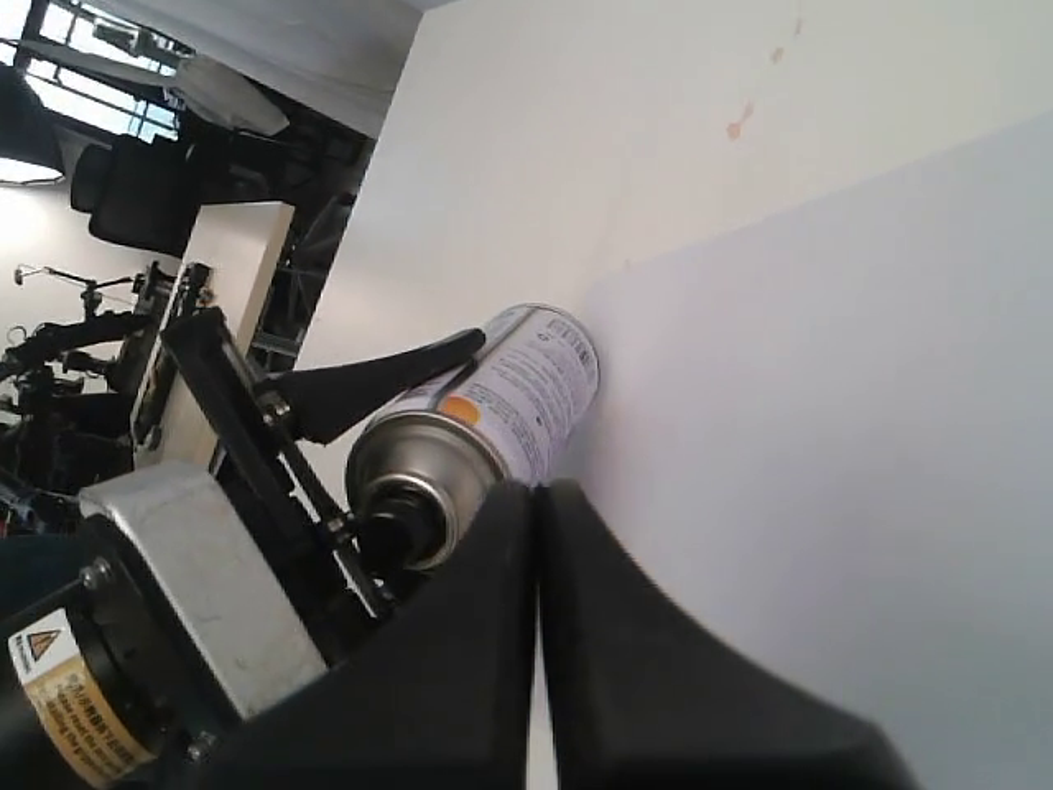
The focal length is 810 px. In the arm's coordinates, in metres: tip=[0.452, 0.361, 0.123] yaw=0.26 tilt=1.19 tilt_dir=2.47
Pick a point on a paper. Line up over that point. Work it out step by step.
Paper: at (813, 448)
Going straight down, the gripper lands at: (1006, 667)
Gap right in the picture ≈ -0.039 m
Gap up in the picture ≈ 0.066 m
Picture right, in the arm's axes = (cos(yaw), sin(yaw)) = (cos(0.26), sin(0.26)) = (0.966, 0.257)
Picture up, in the arm's axes = (-sin(yaw), cos(yaw)) = (-0.257, 0.966)
Move = gap right × picture right + gap up × picture up = -0.039 × (0.966, 0.257) + 0.066 × (-0.257, 0.966) = (-0.055, 0.054) m
Goal = tip + move = (0.452, 0.361) + (-0.055, 0.054) = (0.397, 0.415) m
Distance to move = √((-0.055)² + 0.054²) = 0.077 m
Already lined up (within 0.02 m)? 0.077 ≥ 0.02, so no
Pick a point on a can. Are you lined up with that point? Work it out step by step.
Can: at (491, 420)
Going straight down, the gripper lands at: (1006, 667)
Gap right in the picture ≈ -0.080 m
Gap up in the picture ≈ 0.067 m
Picture right, in the arm's axes = (cos(yaw), sin(yaw)) = (cos(0.26), sin(0.26)) = (0.966, 0.257)
Picture up, in the arm's axes = (-sin(yaw), cos(yaw)) = (-0.257, 0.966)
Move = gap right × picture right + gap up × picture up = -0.080 × (0.966, 0.257) + 0.067 × (-0.257, 0.966) = (-0.094, 0.044) m
Goal = tip + move = (0.452, 0.361) + (-0.094, 0.044) = (0.358, 0.405) m
Distance to move = √((-0.094)² + 0.044²) = 0.104 m
Lined up (within 0.02 m)? 0.104 ≥ 0.02, so no
